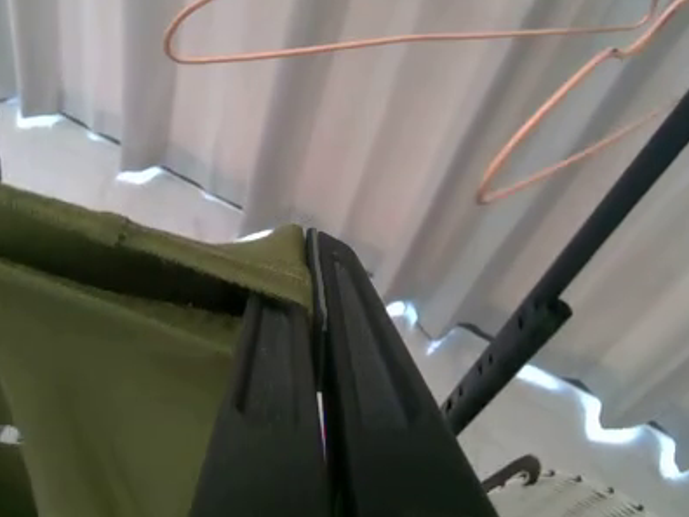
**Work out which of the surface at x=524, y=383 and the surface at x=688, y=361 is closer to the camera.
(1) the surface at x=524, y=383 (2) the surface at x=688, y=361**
2

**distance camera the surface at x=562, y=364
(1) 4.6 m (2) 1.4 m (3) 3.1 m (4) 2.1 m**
2

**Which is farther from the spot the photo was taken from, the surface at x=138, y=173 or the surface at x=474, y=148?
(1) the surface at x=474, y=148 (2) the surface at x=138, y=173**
2

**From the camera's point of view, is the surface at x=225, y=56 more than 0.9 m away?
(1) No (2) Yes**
2

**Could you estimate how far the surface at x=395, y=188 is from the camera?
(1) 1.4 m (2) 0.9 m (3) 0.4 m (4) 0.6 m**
1

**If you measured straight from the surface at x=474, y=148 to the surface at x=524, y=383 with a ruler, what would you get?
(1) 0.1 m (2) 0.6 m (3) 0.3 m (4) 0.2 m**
2

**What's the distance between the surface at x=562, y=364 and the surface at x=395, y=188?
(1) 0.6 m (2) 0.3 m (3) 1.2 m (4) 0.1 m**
1

